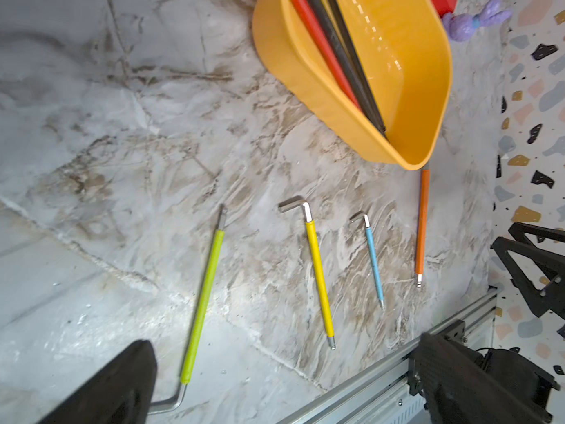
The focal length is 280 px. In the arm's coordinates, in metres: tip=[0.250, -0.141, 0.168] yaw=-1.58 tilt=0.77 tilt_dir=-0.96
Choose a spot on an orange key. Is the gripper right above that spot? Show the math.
Orange key: at (422, 221)
Spot straight below the gripper: (166, 256)
Error right in the picture ≈ 0.376 m
Error up in the picture ≈ -0.006 m (measured in the arm's xy plane; from this camera angle, the point appears above the landing spot)
Picture right, in the arm's axes = (cos(yaw), sin(yaw)) = (cos(-1.58), sin(-1.58)) = (-0.009, -1.000)
Picture up, in the arm's axes = (-sin(yaw), cos(yaw)) = (1.000, -0.009)
Move = error right × picture right + error up × picture up = 0.376 × (-0.009, -1.000) + (-0.006) × (1.000, -0.009) = (-0.009, -0.376) m
Goal = tip + move = (0.250, -0.141) + (-0.009, -0.376) = (0.241, -0.517) m
Distance to move = √((-0.009)² + (-0.376)²) = 0.376 m
Lined up (within 0.02 m)? 0.376 ≥ 0.02, so no
